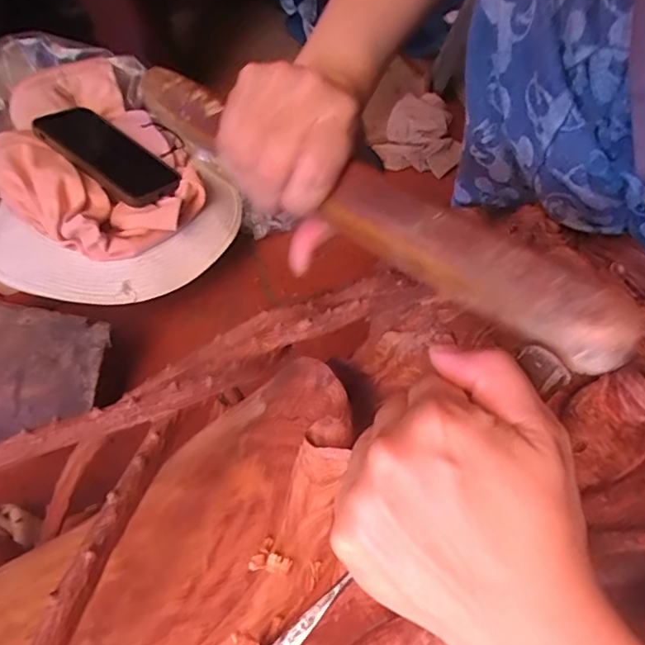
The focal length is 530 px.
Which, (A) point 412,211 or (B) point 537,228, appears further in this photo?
(B) point 537,228

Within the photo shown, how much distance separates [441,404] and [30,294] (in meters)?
0.48

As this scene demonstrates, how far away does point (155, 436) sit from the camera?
222 mm

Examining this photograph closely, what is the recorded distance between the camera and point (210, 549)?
0.22 metres

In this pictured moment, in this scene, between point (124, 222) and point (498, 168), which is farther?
point (124, 222)

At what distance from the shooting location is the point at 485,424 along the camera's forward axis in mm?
181

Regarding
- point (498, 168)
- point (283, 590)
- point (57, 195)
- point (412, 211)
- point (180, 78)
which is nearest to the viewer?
point (283, 590)

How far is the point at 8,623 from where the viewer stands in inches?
7.51

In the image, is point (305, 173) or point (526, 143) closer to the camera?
point (305, 173)

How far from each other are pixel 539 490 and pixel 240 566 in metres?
0.12

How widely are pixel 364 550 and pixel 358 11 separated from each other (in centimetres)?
31.9

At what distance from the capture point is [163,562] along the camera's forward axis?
21.5 cm

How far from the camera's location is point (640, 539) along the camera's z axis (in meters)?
0.25

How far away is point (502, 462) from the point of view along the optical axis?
177 mm

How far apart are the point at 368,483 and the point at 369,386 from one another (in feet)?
0.52

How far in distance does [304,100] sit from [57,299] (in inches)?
15.06

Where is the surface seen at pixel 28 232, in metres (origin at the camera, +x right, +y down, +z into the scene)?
(-0.319, -0.097, 0.569)

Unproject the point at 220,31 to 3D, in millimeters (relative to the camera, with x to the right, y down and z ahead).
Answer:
(-200, -566, 1045)

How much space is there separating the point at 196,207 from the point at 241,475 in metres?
0.41

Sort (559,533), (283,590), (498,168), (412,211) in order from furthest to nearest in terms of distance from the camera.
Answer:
1. (498,168)
2. (412,211)
3. (283,590)
4. (559,533)

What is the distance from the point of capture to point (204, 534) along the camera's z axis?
226 millimetres

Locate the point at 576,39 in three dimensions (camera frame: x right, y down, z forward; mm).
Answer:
(124, -137, 264)

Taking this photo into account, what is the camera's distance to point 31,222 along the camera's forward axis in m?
0.57
